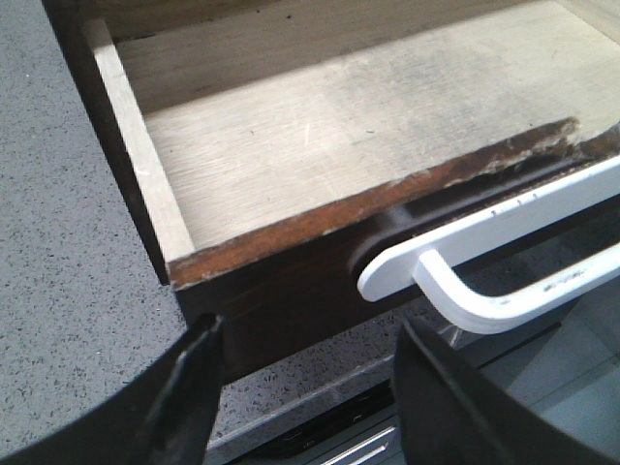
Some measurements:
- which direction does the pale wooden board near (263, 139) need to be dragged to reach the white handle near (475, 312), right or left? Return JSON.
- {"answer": "right"}
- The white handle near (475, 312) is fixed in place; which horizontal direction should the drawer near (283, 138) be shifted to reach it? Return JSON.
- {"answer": "right"}
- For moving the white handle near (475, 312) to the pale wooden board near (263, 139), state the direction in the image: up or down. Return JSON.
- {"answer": "up"}
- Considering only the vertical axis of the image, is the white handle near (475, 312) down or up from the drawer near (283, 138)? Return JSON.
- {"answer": "down"}
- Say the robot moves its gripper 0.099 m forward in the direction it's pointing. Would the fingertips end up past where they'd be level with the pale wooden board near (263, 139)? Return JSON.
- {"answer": false}
